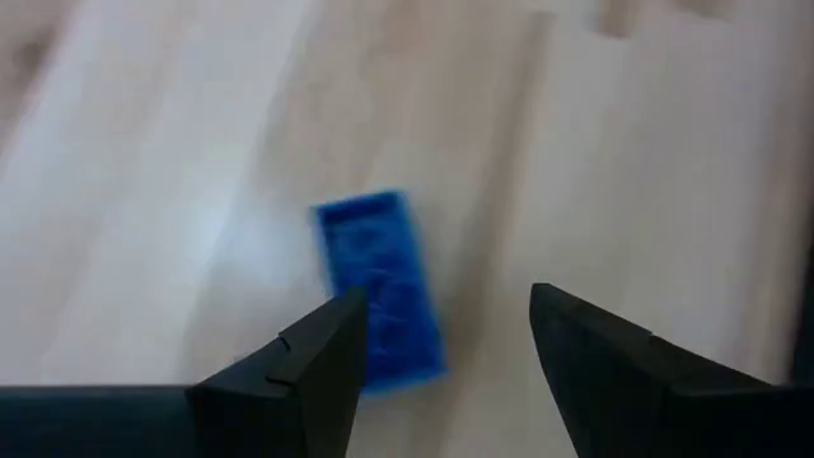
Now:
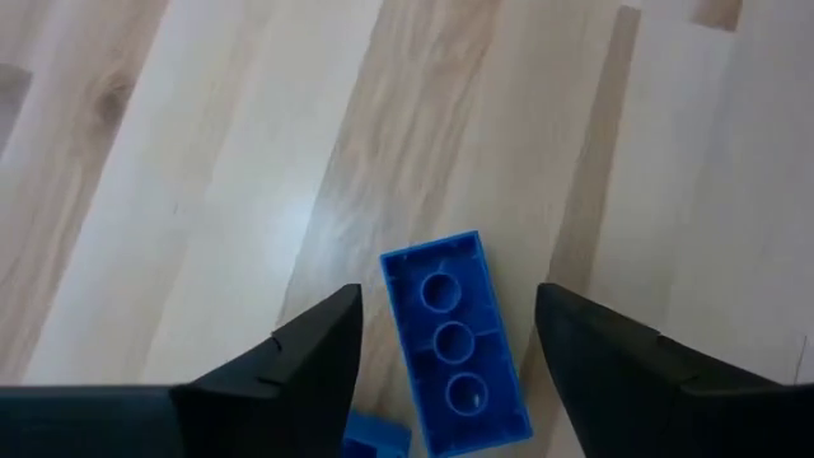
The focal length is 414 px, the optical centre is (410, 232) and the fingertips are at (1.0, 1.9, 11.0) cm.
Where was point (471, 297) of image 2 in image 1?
[395, 249]
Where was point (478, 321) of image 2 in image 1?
[402, 270]
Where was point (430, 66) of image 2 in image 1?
[361, 58]
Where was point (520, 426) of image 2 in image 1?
[434, 364]
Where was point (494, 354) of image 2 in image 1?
[413, 300]
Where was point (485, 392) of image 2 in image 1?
[403, 334]
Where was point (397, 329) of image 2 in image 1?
[329, 275]
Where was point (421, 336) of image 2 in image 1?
[350, 282]
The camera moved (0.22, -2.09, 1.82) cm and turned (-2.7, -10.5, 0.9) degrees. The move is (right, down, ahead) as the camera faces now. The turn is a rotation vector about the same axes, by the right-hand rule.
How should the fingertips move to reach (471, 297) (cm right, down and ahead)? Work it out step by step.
In image 1: (395, 249)
Lens distortion: small
With the camera's turn undone = (395, 249) rotated by (2.7, 10.5, -0.9) degrees = (471, 229)
Disparity in y = 229 - 297 = -68 px
Pixels from centre = 229 - 232 = -3 px
Depth = (focal length × move down - pixels from centre × move ahead) / disparity = (414 × (-2.09) - (-3) × 1.82) / (-68) = (-865.26 - (-5.46)) / (-68) = -859.8 / (-68) = 12.6 cm
Right of the camera = (x - centre x) × depth / focal length = (471 - 410) × 12.6 / 414 = 1.9 cm
Down from the camera = (y - centre y) × depth / focal length = (297 - 232) × 12.6 / 414 = 2.0 cm
Offset = (right, down, depth) - fingertips = (1.9, 2.0, 12.6) - (1.0, 1.9, 11.0) = (0.9, 0.1, 1.6) cm
Is that point where the fingertips would close? no
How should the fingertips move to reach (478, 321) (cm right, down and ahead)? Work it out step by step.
In image 1: (402, 270)
Lens distortion: small
With the camera's turn undone = (402, 270) rotated by (2.7, 10.5, -0.9) degrees = (479, 250)
Disparity in y = 250 - 321 = -71 px
Pixels from centre = 250 - 232 = 18 px
Depth = (focal length × move down - pixels from centre × move ahead) / disparity = (414 × (-2.09) - 18 × 1.82) / (-71) = (-865.26 - 32.76) / (-71) = -898.02 / (-71) = 12.6 cm
Right of the camera = (x - centre x) × depth / focal length = (478 - 410) × 12.6 / 414 = 2.1 cm
Down from the camera = (y - centre y) × depth / focal length = (321 - 232) × 12.6 / 414 = 2.7 cm
Offset = (right, down, depth) - fingertips = (2.1, 2.7, 12.6) - (1.0, 1.9, 11.0) = (1.1, 0.8, 1.6) cm
Is that point where the fingertips would close? maybe
